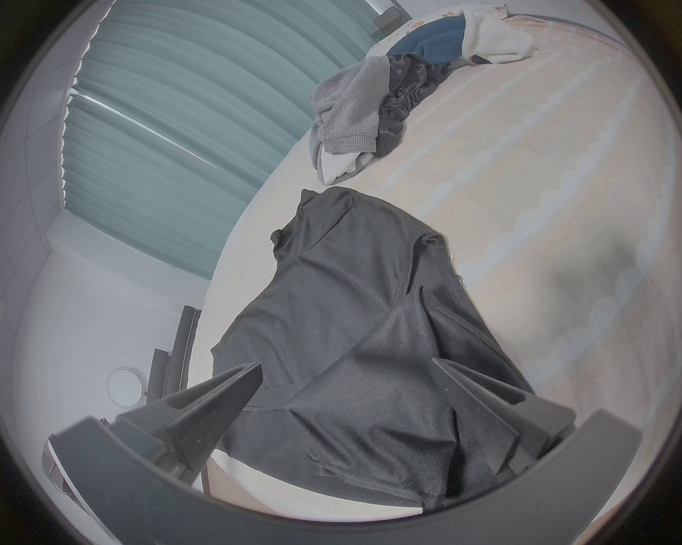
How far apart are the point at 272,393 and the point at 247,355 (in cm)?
11.9

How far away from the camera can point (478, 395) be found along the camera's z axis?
5.0cm

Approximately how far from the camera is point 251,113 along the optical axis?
980mm

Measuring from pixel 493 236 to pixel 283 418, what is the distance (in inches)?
10.66

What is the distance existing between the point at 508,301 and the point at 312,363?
0.181 m

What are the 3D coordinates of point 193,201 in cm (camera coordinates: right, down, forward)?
(-138.2, -67.1, 137.6)

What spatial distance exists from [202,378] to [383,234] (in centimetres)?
74.0

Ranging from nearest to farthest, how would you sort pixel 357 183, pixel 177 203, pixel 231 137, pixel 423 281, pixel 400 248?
pixel 423 281 < pixel 400 248 < pixel 357 183 < pixel 231 137 < pixel 177 203

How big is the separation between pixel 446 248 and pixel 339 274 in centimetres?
11.3

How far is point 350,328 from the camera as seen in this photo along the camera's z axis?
6.59 inches

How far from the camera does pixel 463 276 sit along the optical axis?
0.116m

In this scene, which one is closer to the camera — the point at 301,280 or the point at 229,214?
the point at 301,280

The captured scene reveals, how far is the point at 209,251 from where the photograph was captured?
188.8 cm

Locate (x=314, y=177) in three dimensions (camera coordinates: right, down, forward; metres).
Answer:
(-0.064, -0.232, 0.415)

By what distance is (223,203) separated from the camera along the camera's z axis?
1.483 m

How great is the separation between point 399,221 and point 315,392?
0.176 meters

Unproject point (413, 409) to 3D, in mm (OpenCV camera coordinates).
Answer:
(47, 88, 97)

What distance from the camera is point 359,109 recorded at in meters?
0.208

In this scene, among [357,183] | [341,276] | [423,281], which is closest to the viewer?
[423,281]

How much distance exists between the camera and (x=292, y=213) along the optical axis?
16.30 inches

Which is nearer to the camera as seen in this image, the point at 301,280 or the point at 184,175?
the point at 301,280

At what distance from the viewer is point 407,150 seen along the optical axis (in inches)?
8.33

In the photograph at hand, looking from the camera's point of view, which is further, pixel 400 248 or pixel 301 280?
pixel 301 280
